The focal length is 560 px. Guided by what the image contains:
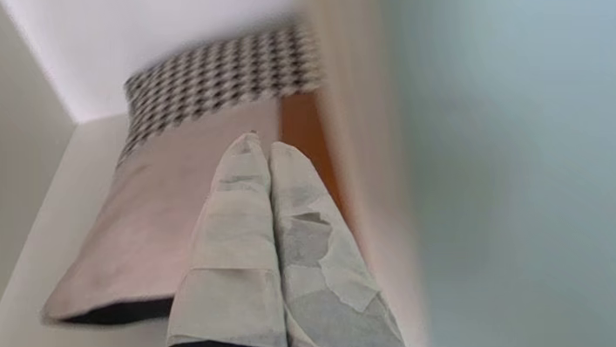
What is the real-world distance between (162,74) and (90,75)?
4.61 inches

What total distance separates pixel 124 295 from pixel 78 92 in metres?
0.406

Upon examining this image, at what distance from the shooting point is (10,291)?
575 mm

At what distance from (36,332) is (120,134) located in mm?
303

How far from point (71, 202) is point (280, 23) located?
0.347 m

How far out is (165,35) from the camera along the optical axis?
2.320 ft

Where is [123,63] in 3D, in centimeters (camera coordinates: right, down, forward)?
(-24.9, -14.9, 72.5)

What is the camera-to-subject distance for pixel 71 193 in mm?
683

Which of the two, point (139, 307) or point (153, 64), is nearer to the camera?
point (139, 307)

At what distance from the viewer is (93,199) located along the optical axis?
66.5 cm

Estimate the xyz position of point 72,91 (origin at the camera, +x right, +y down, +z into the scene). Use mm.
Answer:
(-327, -114, 738)

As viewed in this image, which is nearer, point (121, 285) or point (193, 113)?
point (121, 285)

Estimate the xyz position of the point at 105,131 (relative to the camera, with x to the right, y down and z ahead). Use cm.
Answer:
(-28.9, -6.1, 76.6)

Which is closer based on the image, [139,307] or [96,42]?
[139,307]

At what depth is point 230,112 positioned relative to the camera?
56.0cm

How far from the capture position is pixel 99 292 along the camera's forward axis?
44.2cm

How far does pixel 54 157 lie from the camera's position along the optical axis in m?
0.698

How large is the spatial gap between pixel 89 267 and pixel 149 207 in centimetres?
7.3

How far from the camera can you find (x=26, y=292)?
1.930ft

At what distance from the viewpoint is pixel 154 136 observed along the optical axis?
1.858 ft

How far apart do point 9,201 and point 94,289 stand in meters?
0.233
